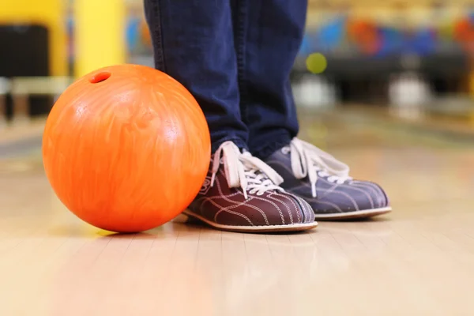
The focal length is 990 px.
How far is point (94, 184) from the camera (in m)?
1.240
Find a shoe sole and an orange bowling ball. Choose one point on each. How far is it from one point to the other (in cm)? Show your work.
Shoe sole: pixel (253, 228), depth ≈ 131.1 cm
Orange bowling ball: pixel (126, 148), depth ≈ 123.1 cm
Difference across the image ≈ 19.0 cm
Depth difference = 131.1 - 123.1 = 8.0 cm
Distance = √(difference across the image² + depth difference²) = √(19.0² + 8.0²) = 20.6 cm
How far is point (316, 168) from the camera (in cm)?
144.9
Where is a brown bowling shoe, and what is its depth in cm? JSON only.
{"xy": [247, 197], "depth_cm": 133.7}
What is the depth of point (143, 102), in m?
1.250
